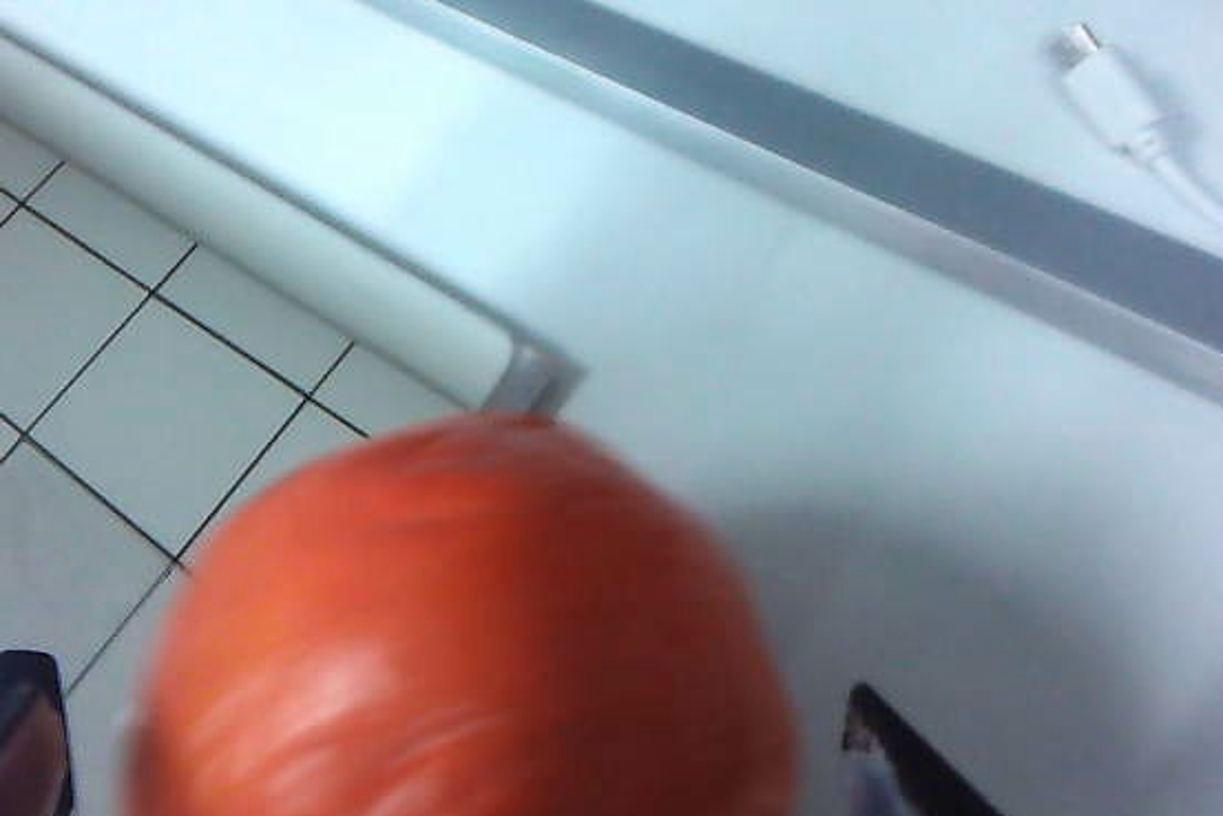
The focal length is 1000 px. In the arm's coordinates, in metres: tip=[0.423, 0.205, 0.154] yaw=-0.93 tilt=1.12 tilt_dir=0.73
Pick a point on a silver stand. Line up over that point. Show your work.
Silver stand: at (753, 98)
Going straight down, the gripper lands at: (561, 799)
Gap right in the picture ≈ 0.039 m
Gap up in the picture ≈ 0.123 m
Picture right, in the arm's axes = (cos(yaw), sin(yaw)) = (cos(-0.93), sin(-0.93)) = (0.598, -0.802)
Picture up, in the arm's axes = (-sin(yaw), cos(yaw)) = (0.802, 0.598)
Move = gap right * picture right + gap up * picture up = 0.039 * (0.598, -0.802) + 0.123 * (0.802, 0.598) = (0.122, 0.042) m
New position = tip + move = (0.423, 0.205) + (0.122, 0.042) = (0.545, 0.247) m
Length of the move = sqrt(0.122^2 + 0.042^2) = 0.129 m
Lined up before the move (within 0.02 m)? 0.129 >= 0.02, so no
